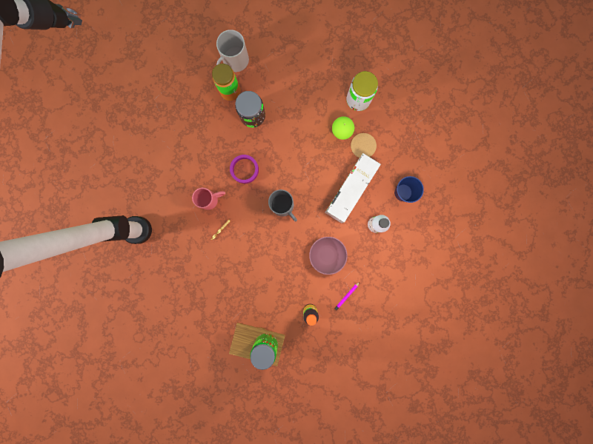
Estimate depth: the mug seen at (x=232, y=47). (Unit: feet) Digits only.
4.2
What's the camera's distance to the jar seen at (x=250, y=109)? (Unit: feet) Digits only.
3.8
Tell me how far into the scene the spot at (x=368, y=96) sits, measured from the camera. (Unit: feet) Digits only.
3.8
what depth is the spot at (x=336, y=255) at
(Unit: feet) Digits only.
4.1
What is the direct line distance between the mug seen at (x=232, y=47) and the jar seen at (x=250, y=109)? (Unit: feet) Digits only.
0.9
